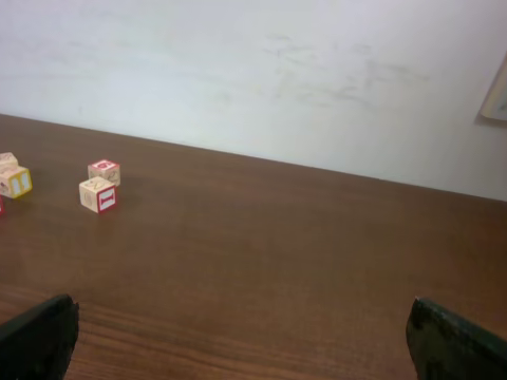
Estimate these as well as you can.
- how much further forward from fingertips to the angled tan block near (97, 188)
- 30.2 centimetres or so.
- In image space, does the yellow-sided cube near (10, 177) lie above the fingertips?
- Yes.
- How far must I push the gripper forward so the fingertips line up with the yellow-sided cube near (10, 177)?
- Close to 30.2 centimetres.
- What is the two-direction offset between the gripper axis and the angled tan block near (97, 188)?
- To line the gripper up with the angled tan block near (97, 188) in its own frame, it should move 17.5 centimetres left and 9.9 centimetres down.
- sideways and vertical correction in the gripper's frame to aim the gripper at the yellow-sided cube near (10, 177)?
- Move the gripper 27.8 centimetres left and 8.6 centimetres down.
